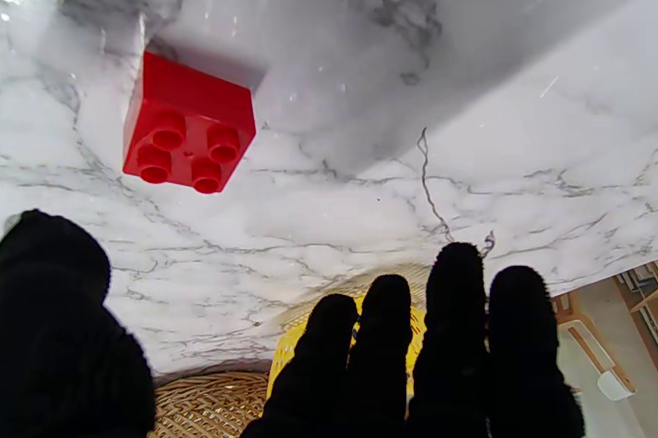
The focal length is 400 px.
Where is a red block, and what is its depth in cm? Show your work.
Position in the image: (190, 125)
Opposite edges: (174, 182), (205, 73)
Span in pixels = √((205 − 174)² + (182 − 73)²) = 113 px
Actual span ≈ 3.4 cm
Depth = focal length × actual span ÷ span in pixels = 400 × 3.4 ÷ 113 = 12.0 cm
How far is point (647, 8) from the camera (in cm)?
13.3
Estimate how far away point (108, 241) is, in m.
0.187
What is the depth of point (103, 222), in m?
0.173
